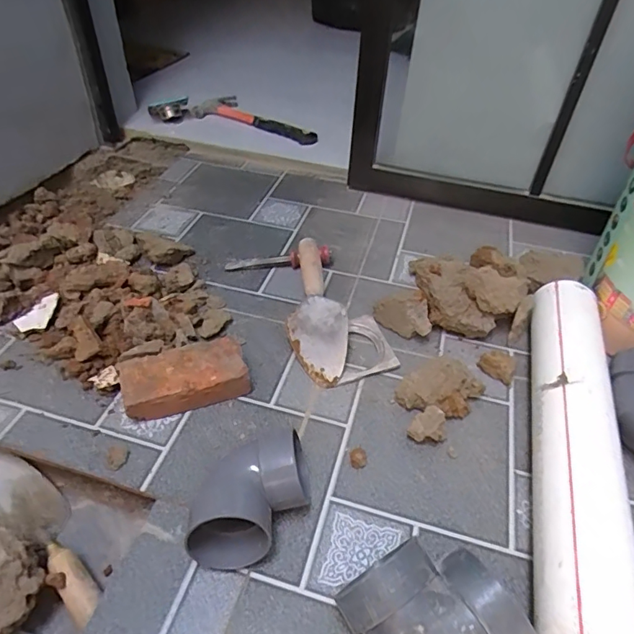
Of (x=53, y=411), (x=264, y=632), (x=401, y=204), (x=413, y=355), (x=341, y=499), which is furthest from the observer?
(x=401, y=204)

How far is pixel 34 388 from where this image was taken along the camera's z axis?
0.63m

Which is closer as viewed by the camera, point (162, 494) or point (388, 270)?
point (162, 494)

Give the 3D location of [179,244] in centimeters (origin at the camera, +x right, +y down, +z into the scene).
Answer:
(-24.3, -12.9, 85.0)

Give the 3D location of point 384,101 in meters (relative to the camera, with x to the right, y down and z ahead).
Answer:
(0.132, -0.424, 0.943)

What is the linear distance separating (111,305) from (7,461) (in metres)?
0.24

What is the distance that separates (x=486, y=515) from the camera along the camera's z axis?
535 millimetres

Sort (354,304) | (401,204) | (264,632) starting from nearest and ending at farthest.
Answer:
1. (264,632)
2. (354,304)
3. (401,204)

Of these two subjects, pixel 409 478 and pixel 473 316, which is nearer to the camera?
pixel 409 478

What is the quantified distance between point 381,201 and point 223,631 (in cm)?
83.8

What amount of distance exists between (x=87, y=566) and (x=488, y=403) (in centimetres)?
52.6

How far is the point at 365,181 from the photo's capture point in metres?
1.04

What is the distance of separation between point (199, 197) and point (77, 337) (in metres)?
0.45

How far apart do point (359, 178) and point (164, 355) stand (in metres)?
0.62

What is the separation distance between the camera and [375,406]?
2.098ft

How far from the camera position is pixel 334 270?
835mm

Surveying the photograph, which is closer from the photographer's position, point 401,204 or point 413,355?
point 413,355

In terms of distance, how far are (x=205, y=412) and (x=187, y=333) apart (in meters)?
0.13

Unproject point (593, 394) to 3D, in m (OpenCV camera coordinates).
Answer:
(0.321, 0.089, 0.555)

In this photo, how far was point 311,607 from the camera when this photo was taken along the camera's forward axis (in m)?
0.46

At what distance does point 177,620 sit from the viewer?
451 mm

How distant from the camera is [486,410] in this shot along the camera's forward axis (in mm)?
636

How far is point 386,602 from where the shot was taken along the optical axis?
390 millimetres
